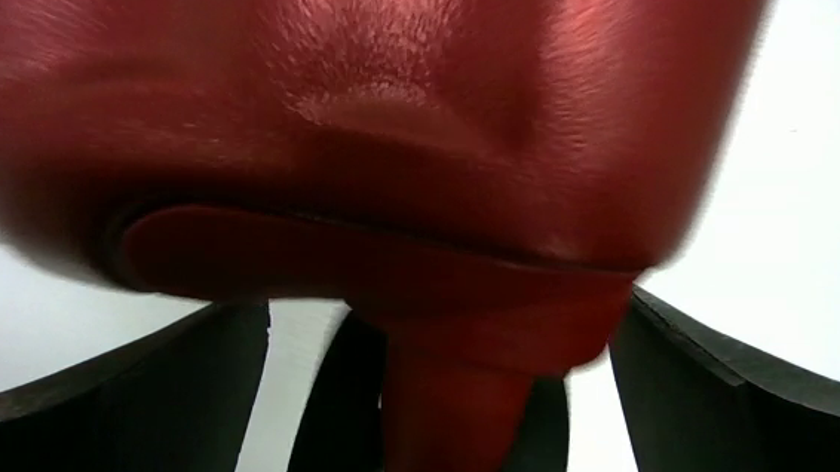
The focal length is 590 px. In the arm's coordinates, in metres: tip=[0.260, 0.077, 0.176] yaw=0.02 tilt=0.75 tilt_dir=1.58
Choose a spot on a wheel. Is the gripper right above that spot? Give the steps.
Wheel: pixel (337, 448)
Where the gripper would land: (445, 220)
Gap right in the picture: about -0.016 m
Gap up in the picture: about -0.017 m
Picture right, in the arm's axes = (cos(yaw), sin(yaw)) = (cos(0.02), sin(0.02)) = (1.000, 0.020)
Picture up, in the arm's axes = (-sin(yaw), cos(yaw)) = (-0.020, 1.000)
Move = gap right * picture right + gap up * picture up = -0.016 * (1.000, 0.020) + (-0.017) * (-0.020, 1.000) = (-0.016, -0.017) m
Goal = tip + move = (0.260, 0.077) + (-0.016, -0.017) = (0.244, 0.060) m
Distance to move = sqrt((-0.016)^2 + (-0.017)^2) = 0.023 m
Lined up (within 0.02 m)? 0.023 >= 0.02, so no
